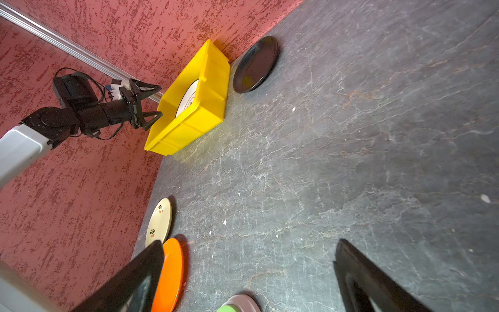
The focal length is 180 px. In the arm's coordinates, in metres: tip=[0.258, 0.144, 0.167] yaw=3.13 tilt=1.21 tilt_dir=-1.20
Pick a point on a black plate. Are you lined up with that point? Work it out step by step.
Black plate: pixel (257, 63)
Where the gripper would land if lowered vertically: (348, 262)
Error right in the image ≈ -0.085 m
Error up in the image ≈ 0.418 m
Image right, in the arm's axes = (cos(yaw), sin(yaw)) = (cos(3.13), sin(3.13)) = (-1.000, 0.012)
Image up, in the arm's axes = (-sin(yaw), cos(yaw)) = (-0.012, -1.000)
Move = error right * image right + error up * image up = -0.085 * (-1.000, 0.012) + 0.418 * (-0.012, -1.000) = (0.080, -0.419) m
Target = tip + move = (0.258, 0.144) + (0.080, -0.419) = (0.338, -0.275) m
Length of the move = sqrt(0.080^2 + (-0.419)^2) = 0.427 m
Lined up (within 0.02 m)? 0.427 >= 0.02, so no
